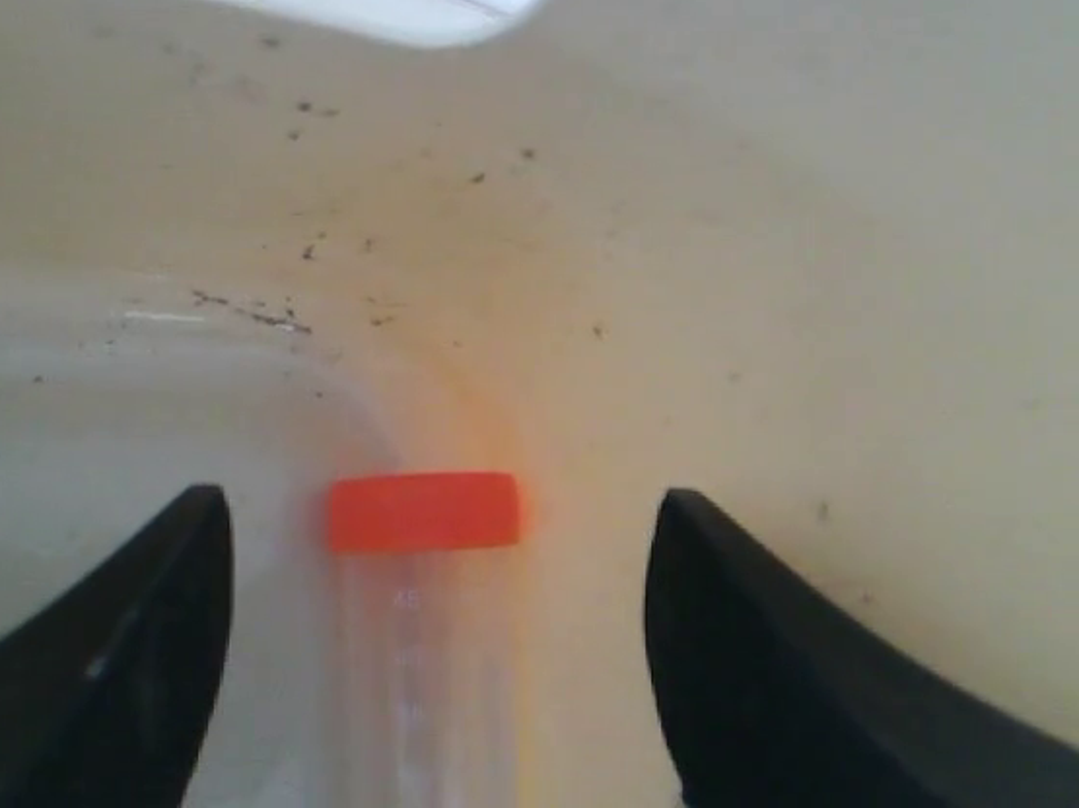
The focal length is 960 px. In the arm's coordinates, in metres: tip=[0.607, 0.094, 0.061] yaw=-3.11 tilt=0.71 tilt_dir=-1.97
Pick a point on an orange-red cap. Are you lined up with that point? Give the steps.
Orange-red cap: pixel (399, 517)
Where the gripper would land if lowered straight down: (346, 556)
Gap right in the picture ≈ 0.007 m
Gap up in the picture ≈ 0.006 m
Picture right, in the arm's axes = (cos(yaw), sin(yaw)) = (cos(-3.11), sin(-3.11)) = (-1.000, -0.032)
Picture up, in the arm's axes = (-sin(yaw), cos(yaw)) = (0.032, -1.000)
Move = gap right × picture right + gap up × picture up = 0.007 × (-1.000, -0.032) + 0.006 × (0.032, -1.000) = (-0.007, -0.006) m
New position = tip + move = (0.607, 0.094) + (-0.007, -0.006) = (0.600, 0.088) m
Distance to move = √((-0.007)² + (-0.006)²) = 0.009 m
Lined up (within 0.02 m)? 0.009 < 0.02, so yes
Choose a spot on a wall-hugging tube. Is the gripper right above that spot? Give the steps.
Wall-hugging tube: pixel (399, 725)
Where the gripper would land if lowered straight down: (346, 556)
Gap right in the picture ≈ 0.012 m
Gap up in the picture ≈ -0.027 m
Picture right, in the arm's axes = (cos(yaw), sin(yaw)) = (cos(-3.11), sin(-3.11)) = (-1.000, -0.032)
Picture up, in the arm's axes = (-sin(yaw), cos(yaw)) = (0.032, -1.000)
Move = gap right × picture right + gap up × picture up = 0.012 × (-1.000, -0.032) + (-0.027) × (0.032, -1.000) = (-0.013, 0.027) m
New position = tip + move = (0.607, 0.094) + (-0.013, 0.027) = (0.594, 0.121) m
Distance to move = √((-0.013)² + 0.027²) = 0.030 m
Lined up (within 0.02 m)? 0.030 ≥ 0.02, so no
